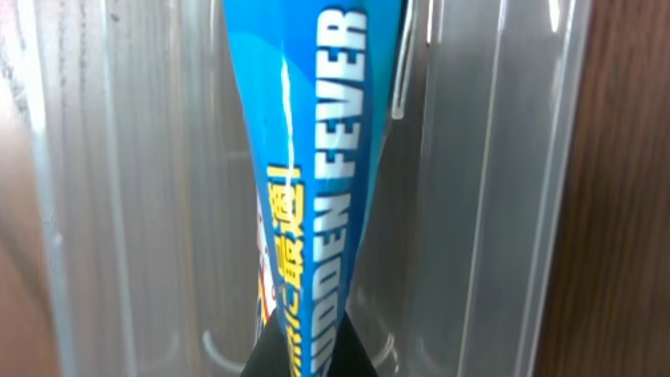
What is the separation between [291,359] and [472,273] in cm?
17.7

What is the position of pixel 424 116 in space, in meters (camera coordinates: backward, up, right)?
(-0.205, 0.034, 0.042)

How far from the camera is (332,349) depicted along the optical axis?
0.068m

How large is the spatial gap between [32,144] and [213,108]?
8.9 centimetres

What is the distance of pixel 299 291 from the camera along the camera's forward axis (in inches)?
2.52

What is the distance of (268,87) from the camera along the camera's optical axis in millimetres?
60

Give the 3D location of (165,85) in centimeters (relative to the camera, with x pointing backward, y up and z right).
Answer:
(-19.3, 4.7, -7.8)

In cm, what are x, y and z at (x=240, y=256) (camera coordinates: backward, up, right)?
(-21.5, -3.4, -4.8)

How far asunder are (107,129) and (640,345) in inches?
11.70

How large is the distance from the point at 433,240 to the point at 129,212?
0.151 m

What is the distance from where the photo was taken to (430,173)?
21.2 cm

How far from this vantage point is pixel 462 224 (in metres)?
0.219

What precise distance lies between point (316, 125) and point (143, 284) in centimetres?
19.2

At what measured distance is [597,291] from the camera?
23.3 cm

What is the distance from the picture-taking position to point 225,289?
21.9 centimetres

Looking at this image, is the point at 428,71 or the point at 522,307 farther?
the point at 522,307

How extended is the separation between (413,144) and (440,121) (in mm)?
16

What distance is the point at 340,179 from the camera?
0.204 feet

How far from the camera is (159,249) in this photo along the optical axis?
21.2cm

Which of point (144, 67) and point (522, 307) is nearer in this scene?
point (144, 67)

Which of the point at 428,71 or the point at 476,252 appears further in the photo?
the point at 476,252
